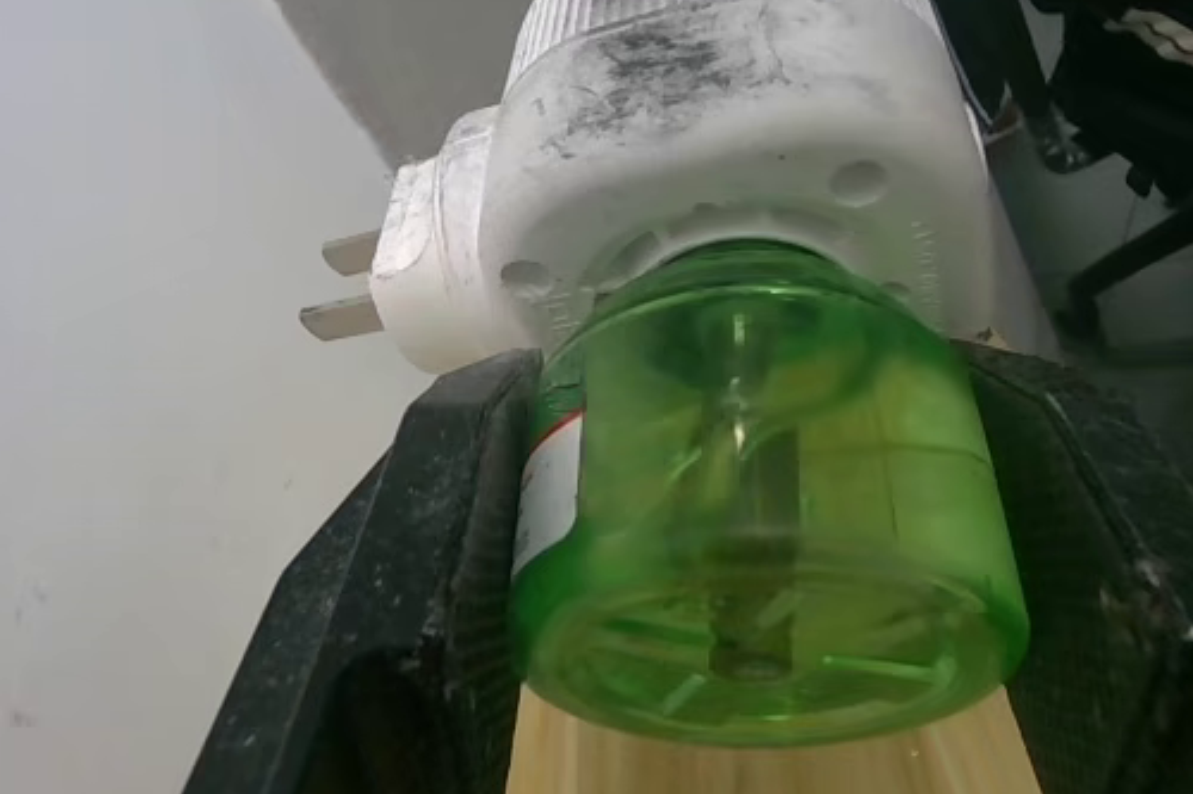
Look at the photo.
Quick one: is the green bottle under 5.6 centimetres wide? Yes or no?
=> yes
What's the distance to the green bottle from the camera position?
=> Approximately 6.3 centimetres.
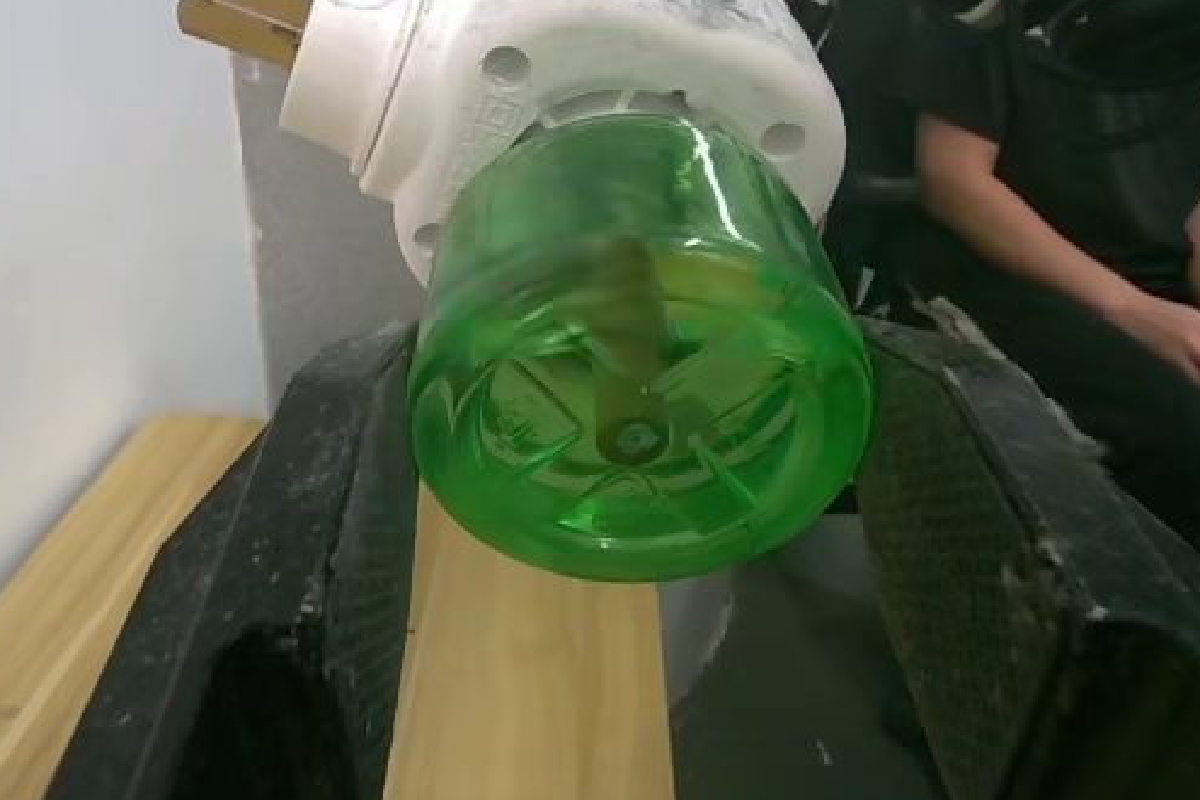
Quick one: is the green liquid bottle under 7 centimetres wide? Yes or no?
=> yes
What's the distance to the green liquid bottle from the camera position?
=> Approximately 8.7 centimetres.
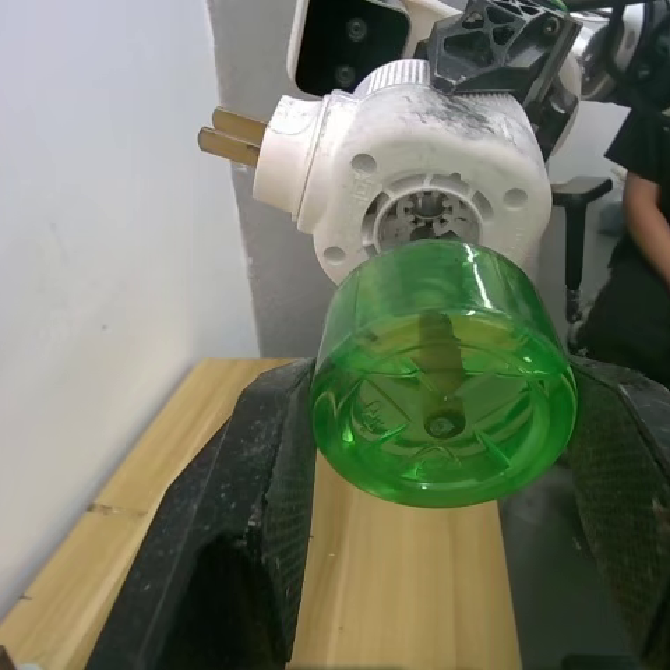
What's the distance to the green liquid bottle from the camera position?
=> Approximately 8.8 centimetres.
